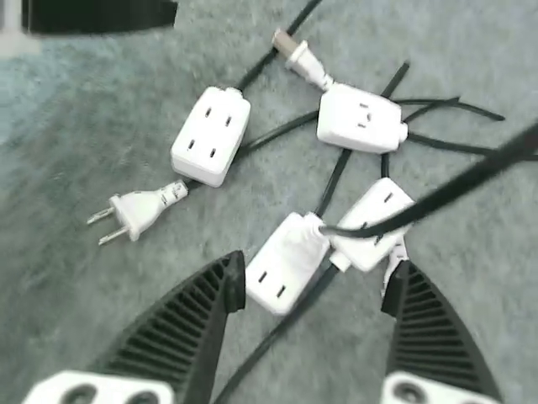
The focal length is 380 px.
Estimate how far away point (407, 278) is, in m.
0.113
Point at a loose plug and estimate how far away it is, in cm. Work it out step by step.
Location: (139, 211)
Endpoints: (125, 195), (151, 224)
Size in the image = sqrt((151 - 125)**2 + (224 - 195)**2) = 39 px
Real size ~ 2.0 cm
Distance from the camera = focal length * real size / size in the image = 380 * 2.0 / 39 = 19.5 cm
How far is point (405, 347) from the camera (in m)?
0.088
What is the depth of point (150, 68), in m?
0.229
